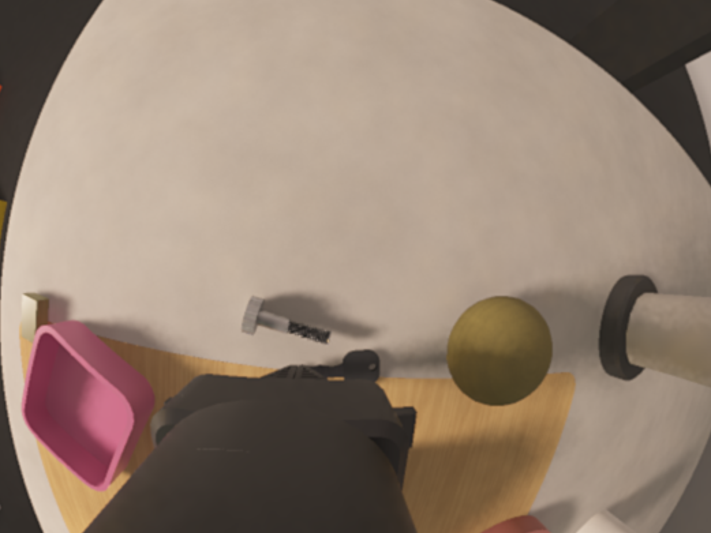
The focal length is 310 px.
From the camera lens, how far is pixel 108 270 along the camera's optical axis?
0.139m

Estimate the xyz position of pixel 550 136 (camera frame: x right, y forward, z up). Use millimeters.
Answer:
(148, 185, 96)

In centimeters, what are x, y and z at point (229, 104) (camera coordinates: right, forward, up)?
(-7.1, 15.1, 9.5)

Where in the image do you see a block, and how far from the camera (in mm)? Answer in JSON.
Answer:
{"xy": [33, 314], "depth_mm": 116}

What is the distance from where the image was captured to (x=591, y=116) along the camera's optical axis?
0.196 metres

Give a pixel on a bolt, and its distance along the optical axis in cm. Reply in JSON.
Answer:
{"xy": [279, 323], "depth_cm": 14.2}

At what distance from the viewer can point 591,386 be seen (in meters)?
0.191

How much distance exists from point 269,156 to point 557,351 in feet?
0.746

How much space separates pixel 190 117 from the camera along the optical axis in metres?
0.148

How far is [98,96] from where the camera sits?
13.6 cm

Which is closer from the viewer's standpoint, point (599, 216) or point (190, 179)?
point (190, 179)

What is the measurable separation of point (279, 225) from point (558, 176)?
0.196m

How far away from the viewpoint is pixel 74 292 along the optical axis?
0.441ft

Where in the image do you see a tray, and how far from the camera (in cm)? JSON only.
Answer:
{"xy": [83, 404], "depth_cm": 13.0}

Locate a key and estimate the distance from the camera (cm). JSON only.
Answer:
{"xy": [352, 366], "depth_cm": 15.7}

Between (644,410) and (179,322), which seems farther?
(644,410)

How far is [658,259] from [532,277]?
0.201 metres

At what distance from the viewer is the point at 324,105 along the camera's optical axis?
160 mm

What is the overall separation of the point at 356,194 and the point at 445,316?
0.276 feet

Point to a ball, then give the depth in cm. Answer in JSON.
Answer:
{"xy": [500, 351], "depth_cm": 11.9}

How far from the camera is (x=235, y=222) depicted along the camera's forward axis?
0.499 ft
